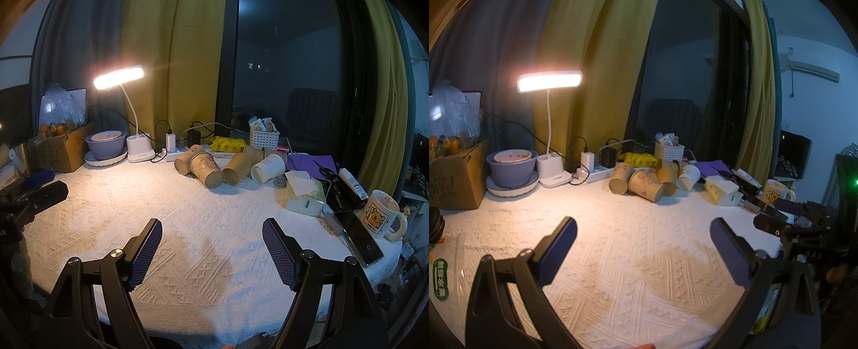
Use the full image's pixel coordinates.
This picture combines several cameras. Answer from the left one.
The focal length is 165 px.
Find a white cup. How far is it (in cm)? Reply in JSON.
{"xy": [267, 166], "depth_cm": 42.5}
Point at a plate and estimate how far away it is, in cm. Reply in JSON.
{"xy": [105, 162], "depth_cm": 45.4}
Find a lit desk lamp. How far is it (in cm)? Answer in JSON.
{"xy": [118, 77], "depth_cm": 34.6}
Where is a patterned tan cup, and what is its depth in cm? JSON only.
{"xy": [207, 169], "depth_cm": 39.8}
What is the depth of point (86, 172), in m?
0.411
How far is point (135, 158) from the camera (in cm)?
51.1
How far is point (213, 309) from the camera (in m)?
0.160
